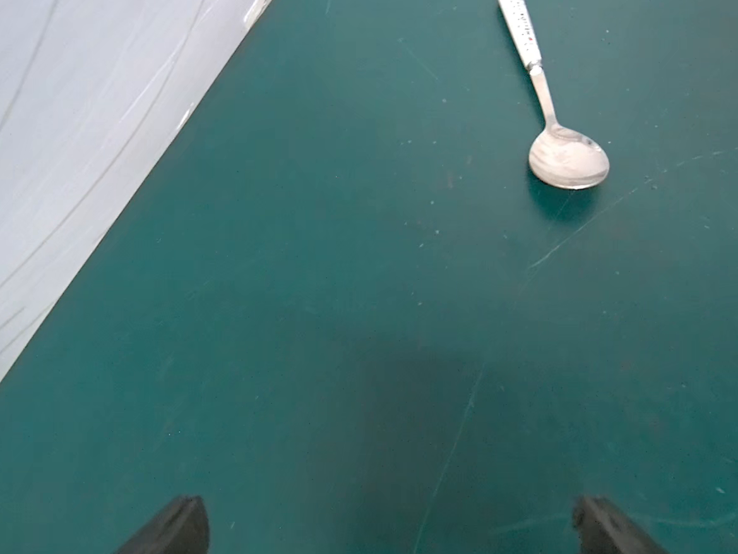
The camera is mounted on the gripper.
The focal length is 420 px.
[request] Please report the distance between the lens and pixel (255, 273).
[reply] 0.227 meters from the camera.
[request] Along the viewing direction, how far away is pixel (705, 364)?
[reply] 0.159 meters or so.
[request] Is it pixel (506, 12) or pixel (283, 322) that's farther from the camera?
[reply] Farther: pixel (506, 12)
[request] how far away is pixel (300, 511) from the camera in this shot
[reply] Somewhere near 0.168 meters.
